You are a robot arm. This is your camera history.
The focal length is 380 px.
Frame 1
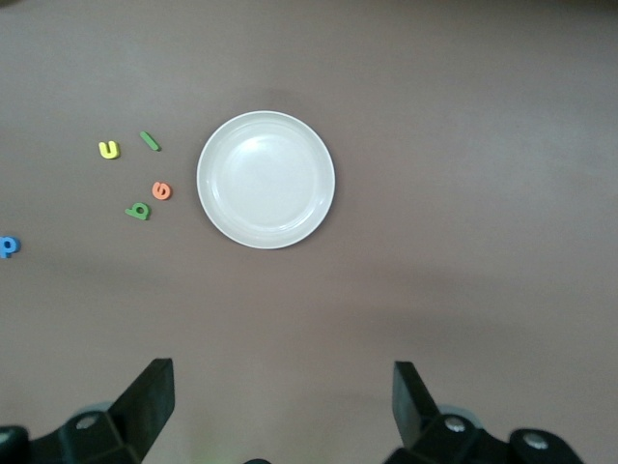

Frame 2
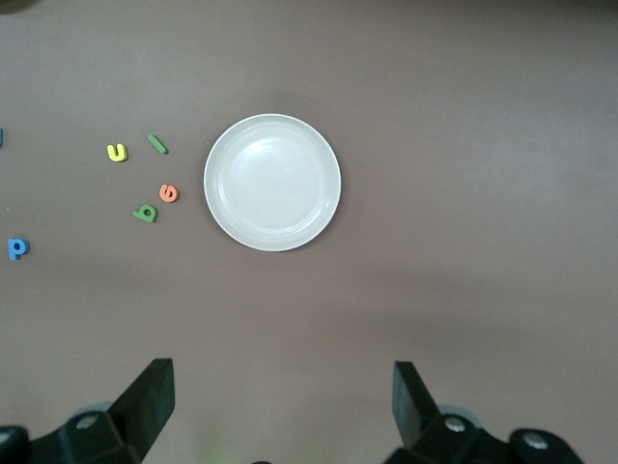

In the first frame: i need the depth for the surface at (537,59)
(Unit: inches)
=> around 21.3 in
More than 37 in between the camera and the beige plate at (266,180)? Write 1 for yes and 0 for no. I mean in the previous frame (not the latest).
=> 0
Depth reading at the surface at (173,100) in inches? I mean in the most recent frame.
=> around 21.4 in
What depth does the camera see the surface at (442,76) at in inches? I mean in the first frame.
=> around 21.3 in
